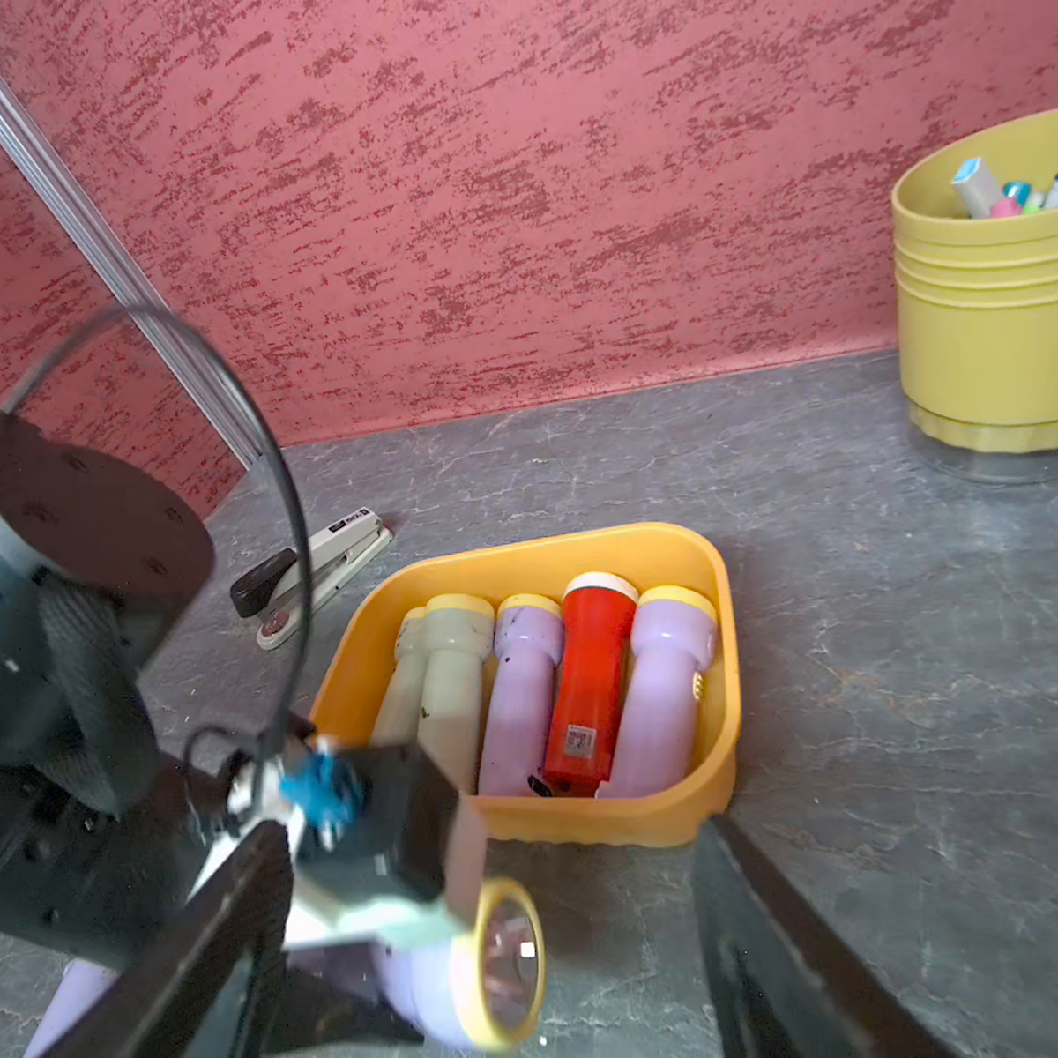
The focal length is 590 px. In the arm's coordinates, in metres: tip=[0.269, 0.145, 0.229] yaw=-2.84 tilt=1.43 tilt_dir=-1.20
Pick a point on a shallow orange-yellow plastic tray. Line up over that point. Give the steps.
Shallow orange-yellow plastic tray: pixel (618, 821)
Spot straight below the gripper: below the picture
Gap right in the picture ~ -0.011 m
Gap up in the picture ~ 0.088 m
Picture right, in the arm's axes = (cos(yaw), sin(yaw)) = (cos(-2.84), sin(-2.84)) = (-0.955, -0.297)
Picture up, in the arm's axes = (-sin(yaw), cos(yaw)) = (0.297, -0.955)
Move = gap right * picture right + gap up * picture up = -0.011 * (-0.955, -0.297) + 0.088 * (0.297, -0.955) = (0.037, -0.081) m
Goal = tip + move = (0.269, 0.145) + (0.037, -0.081) = (0.306, 0.064) m
Length of the move = sqrt(0.037**2 + (-0.081)**2) = 0.089 m
Lined up to begin with (within 0.02 m)? 0.089 >= 0.02, so no
